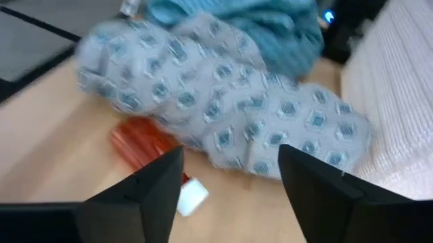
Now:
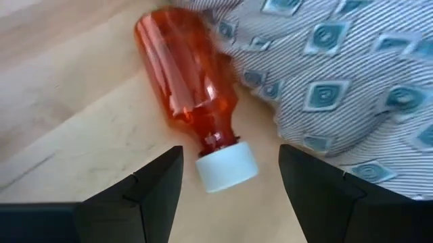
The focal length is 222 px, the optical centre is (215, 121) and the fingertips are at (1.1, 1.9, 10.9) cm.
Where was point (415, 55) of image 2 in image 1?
[250, 109]
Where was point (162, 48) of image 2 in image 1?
[128, 141]
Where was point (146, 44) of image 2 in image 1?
[118, 143]
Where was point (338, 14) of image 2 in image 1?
[213, 99]
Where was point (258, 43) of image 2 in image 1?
[182, 123]
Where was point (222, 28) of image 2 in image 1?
[160, 120]
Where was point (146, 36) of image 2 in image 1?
[116, 139]
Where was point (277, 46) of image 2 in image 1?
[191, 122]
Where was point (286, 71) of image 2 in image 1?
[203, 133]
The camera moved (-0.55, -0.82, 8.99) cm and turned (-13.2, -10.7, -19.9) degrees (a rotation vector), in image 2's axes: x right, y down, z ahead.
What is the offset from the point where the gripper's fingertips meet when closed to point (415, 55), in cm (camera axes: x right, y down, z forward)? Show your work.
Same point in image 1: (250, 109)
Lens distortion: small
Corrected for the turn = (250, 109) rotated by (13.2, 10.7, 19.9) degrees = (307, 77)
Disparity in x = 307 - 415 = -108 px
Pixels from centre = 307 - 215 = 92 px
Depth = (focal length · move right - pixels from centre · move ahead) / disparity = (222 · (-0.55) - 92 · 8.99) / (-108) = (-122.1 - 827.08) / (-108) = -949.18 / (-108) = 8.8 cm
Right of the camera ≈ 8.1 cm
Down from the camera ≈ -2.7 cm
Offset = (right, down, depth) - fingertips = (8.1, -2.7, 8.8) - (1.1, 1.9, 10.9) = (7.0, -4.6, -2.1) cm
If I closed now, would that point be between the fingertips? no
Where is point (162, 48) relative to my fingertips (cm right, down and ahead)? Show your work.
Same point in image 1: (128, 141)
Lens distortion: small, but the parallax is too slight for a reliable depth
Depth ≈ 12.5 cm
Right of the camera = (x - centre x) · depth / focal length = (162 - 215) · 12.5 / 222 = -3.0 cm
Down from the camera = (y - centre y) · depth / focal length = (48 - 121) · 12.5 / 222 = -4.1 cm
Offset = (right, down, depth) - fingertips = (-3.0, -4.1, 12.5) - (1.1, 1.9, 10.9) = (-4.1, -6.0, 1.6) cm
If I closed now, would that point be between the fingertips? no
